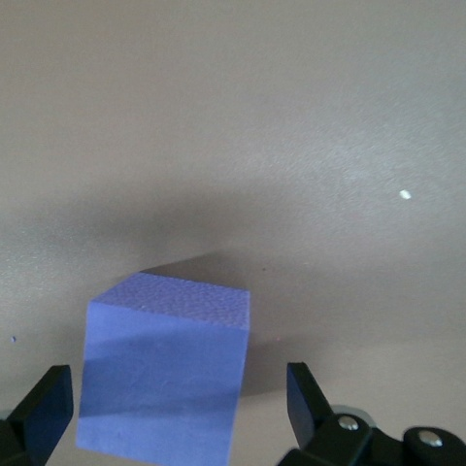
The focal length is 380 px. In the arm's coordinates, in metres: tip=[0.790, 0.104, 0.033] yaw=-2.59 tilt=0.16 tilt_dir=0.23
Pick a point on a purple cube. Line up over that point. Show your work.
Purple cube: at (163, 374)
Spot straight below the gripper: (179, 371)
Offset right in the image ≈ -0.001 m
Offset up in the image ≈ 0.009 m
Image right, in the arm's axes = (cos(yaw), sin(yaw)) = (cos(-2.59), sin(-2.59)) = (-0.852, -0.524)
Image up, in the arm's axes = (-sin(yaw), cos(yaw)) = (0.524, -0.852)
Move = offset right × image right + offset up × image up = -0.001 × (-0.852, -0.524) + 0.009 × (0.524, -0.852) = (0.006, -0.007) m
Target = tip + move = (0.790, 0.104) + (0.006, -0.007) = (0.796, 0.097) m
Distance to move = √(0.006² + (-0.007)²) = 0.009 m
Lined up before moving (within 0.02 m)? 0.009 < 0.02, so yes
